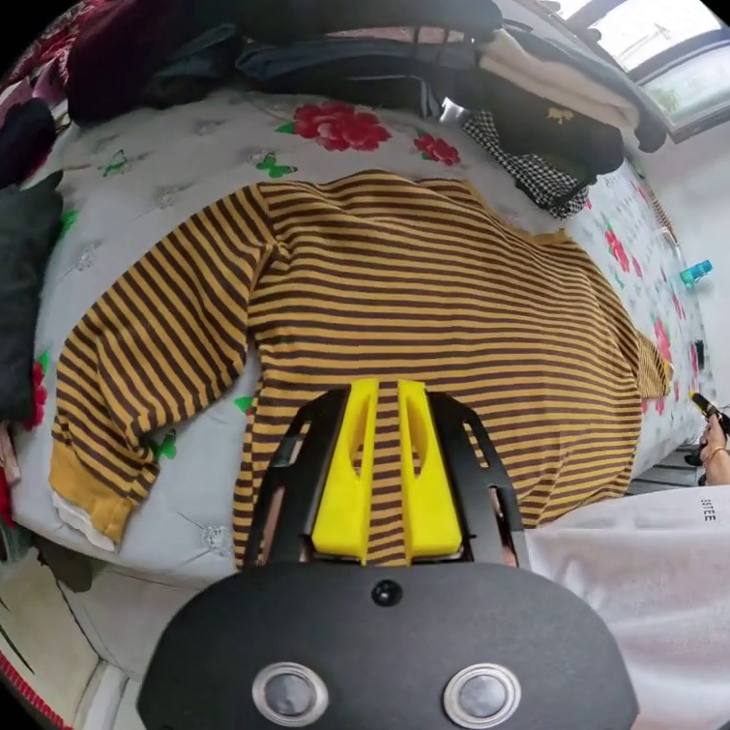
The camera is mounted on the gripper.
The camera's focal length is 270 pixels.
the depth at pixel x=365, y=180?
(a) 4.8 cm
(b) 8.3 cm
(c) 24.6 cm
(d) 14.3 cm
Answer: (c)
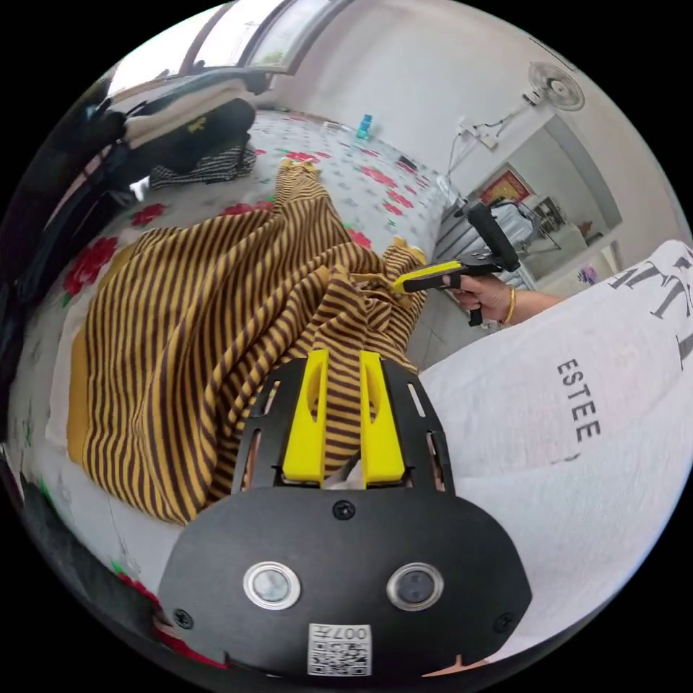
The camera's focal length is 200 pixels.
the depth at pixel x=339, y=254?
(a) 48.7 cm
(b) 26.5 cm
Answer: (b)
